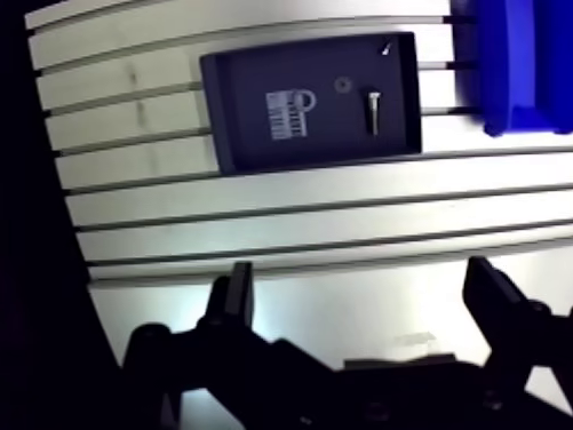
The tray located at (221, 125) has a width of 13 cm.
The actual length of the tray located at (221, 125) is close to 21 cm.
The range from the camera to the white printed label located at (287, 112) is 44 cm.
From where the picture was taken, the tray located at (221, 125) is about 43 cm away.
